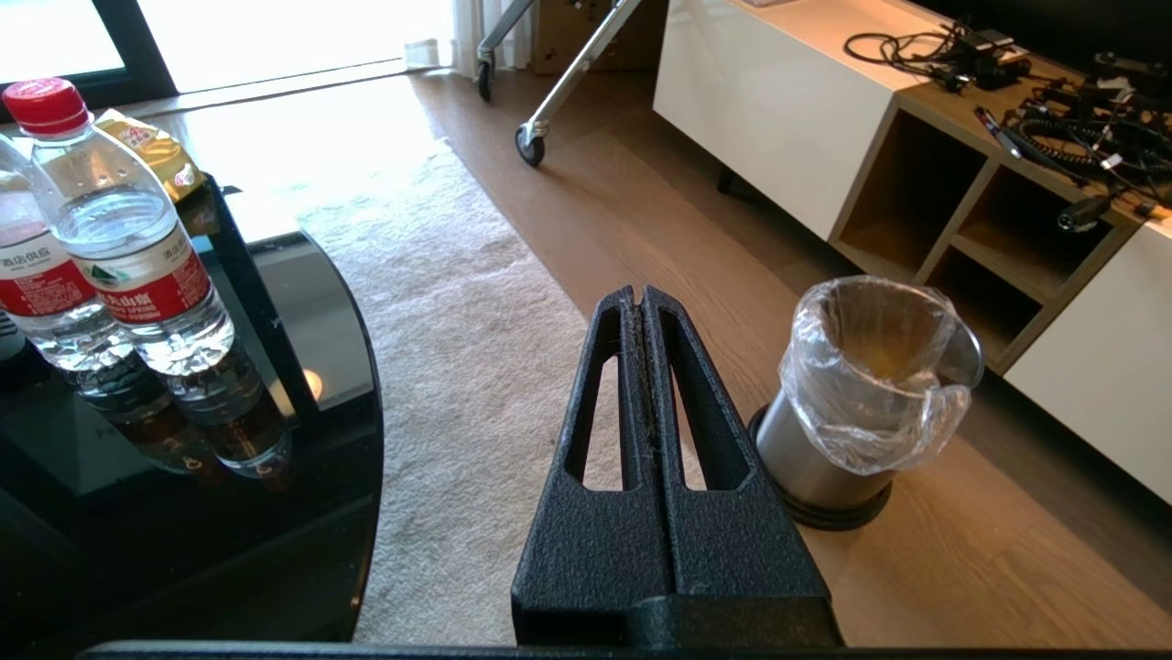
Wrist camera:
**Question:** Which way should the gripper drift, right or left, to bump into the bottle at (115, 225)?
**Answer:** Left

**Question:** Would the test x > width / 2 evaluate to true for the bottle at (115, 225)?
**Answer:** No

